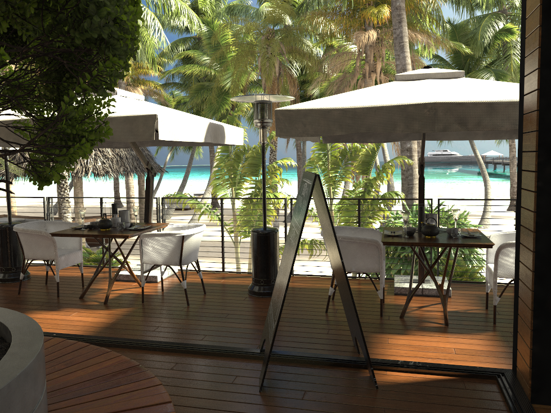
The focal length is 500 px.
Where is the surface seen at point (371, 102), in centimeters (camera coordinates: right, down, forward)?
(72, -79, 377)

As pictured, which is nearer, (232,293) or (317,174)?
(317,174)

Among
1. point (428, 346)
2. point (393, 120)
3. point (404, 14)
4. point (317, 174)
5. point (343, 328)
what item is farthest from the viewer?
point (404, 14)

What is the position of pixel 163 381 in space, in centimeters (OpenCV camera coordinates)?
(-76, 119, 339)

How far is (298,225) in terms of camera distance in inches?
131

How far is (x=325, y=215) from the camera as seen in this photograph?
333 cm

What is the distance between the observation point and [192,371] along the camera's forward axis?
3545 millimetres

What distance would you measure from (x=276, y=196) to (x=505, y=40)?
88.5ft

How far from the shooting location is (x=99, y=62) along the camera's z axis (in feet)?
4.29

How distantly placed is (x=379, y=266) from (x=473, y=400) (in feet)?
5.65

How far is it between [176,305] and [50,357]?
266cm

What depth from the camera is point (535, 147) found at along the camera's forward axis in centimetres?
288

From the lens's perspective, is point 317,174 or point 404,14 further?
point 404,14

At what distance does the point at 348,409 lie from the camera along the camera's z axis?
298 centimetres

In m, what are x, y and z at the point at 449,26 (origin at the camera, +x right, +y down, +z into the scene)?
(11.10, -11.47, 31.74)

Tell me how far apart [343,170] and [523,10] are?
8.90 metres

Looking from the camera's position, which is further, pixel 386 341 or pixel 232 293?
pixel 232 293

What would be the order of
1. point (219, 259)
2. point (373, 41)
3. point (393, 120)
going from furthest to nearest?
point (373, 41), point (219, 259), point (393, 120)

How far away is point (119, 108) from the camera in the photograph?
4.47 meters

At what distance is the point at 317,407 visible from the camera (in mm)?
3014

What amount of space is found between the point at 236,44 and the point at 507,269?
56.7 feet

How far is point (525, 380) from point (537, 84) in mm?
1777

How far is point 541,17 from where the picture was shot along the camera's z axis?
2.81 m
